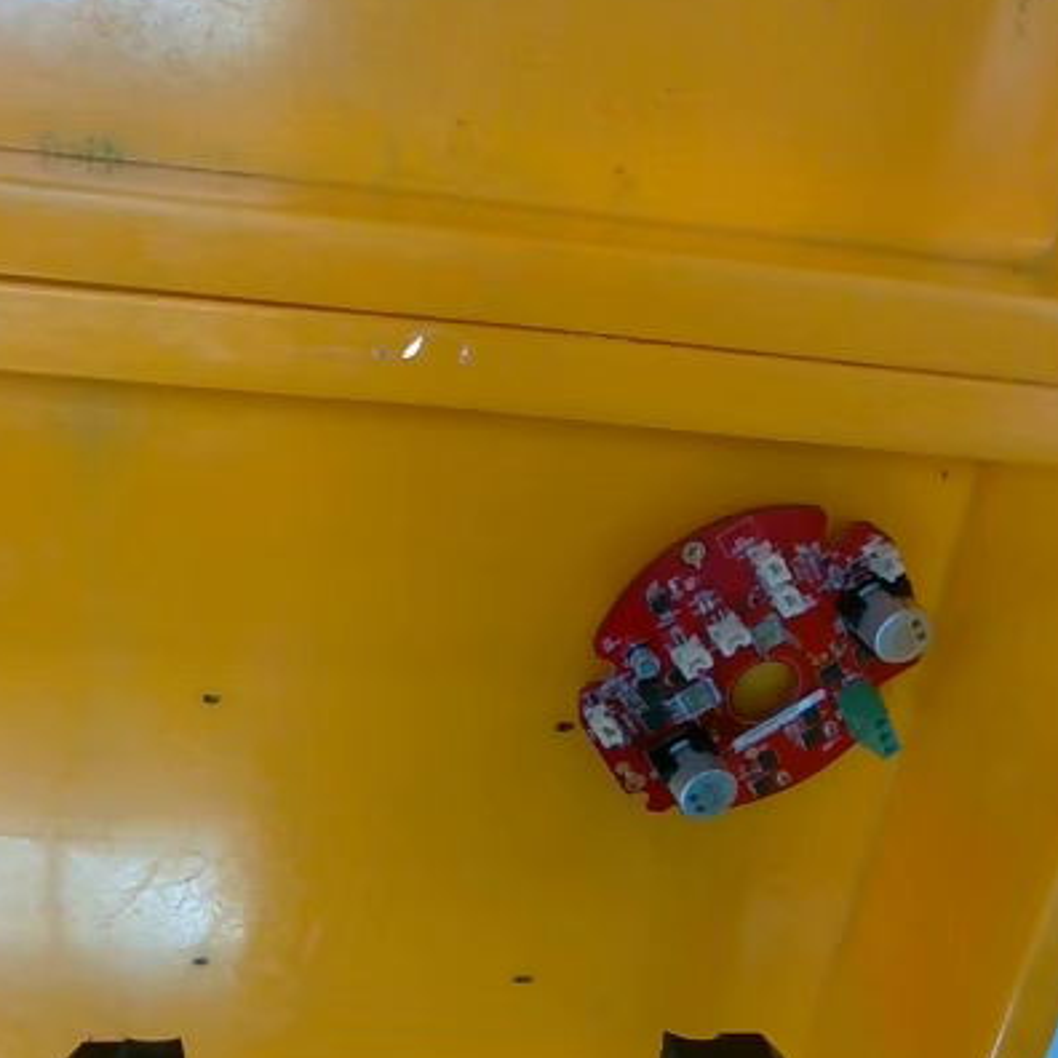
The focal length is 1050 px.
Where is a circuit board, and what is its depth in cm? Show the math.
Pixel: (685, 650)
Edges: (580, 716), (912, 598)
Span in pixels = √((912 - 580)² + (716 - 598)²) = 352 px
Actual span ≈ 8.7 cm
Depth = focal length × actual span / span in pixels = 1050 × 8.7 / 352 = 26.0 cm
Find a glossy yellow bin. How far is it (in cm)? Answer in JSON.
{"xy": [249, 329], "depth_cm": 18.0}
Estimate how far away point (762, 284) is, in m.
0.185
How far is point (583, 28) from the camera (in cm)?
22.7
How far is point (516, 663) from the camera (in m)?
0.278
